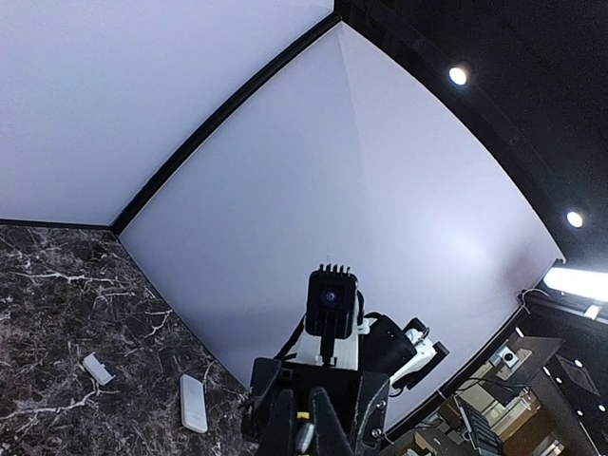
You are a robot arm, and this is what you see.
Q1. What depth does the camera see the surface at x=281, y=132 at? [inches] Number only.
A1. 34.6

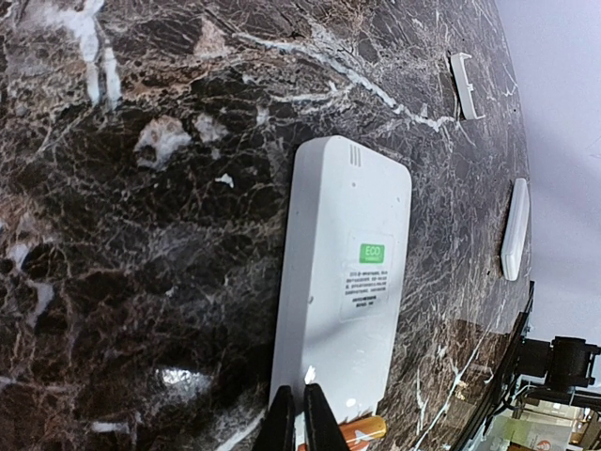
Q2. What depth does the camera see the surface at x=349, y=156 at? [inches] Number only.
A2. 4.0

